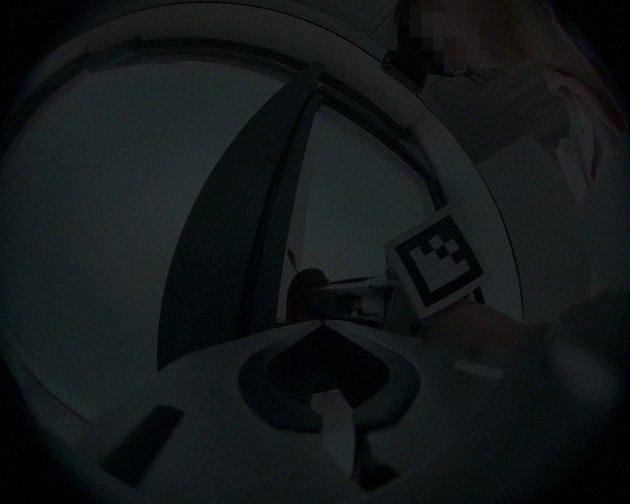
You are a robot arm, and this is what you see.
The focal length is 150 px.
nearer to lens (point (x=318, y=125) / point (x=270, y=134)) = point (x=270, y=134)
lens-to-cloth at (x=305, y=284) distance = 189 millimeters
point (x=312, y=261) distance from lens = 311 millimeters
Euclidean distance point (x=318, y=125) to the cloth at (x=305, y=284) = 595 millimeters
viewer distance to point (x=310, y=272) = 196 millimeters
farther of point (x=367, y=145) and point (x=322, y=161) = point (x=367, y=145)
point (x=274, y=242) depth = 193 millimeters
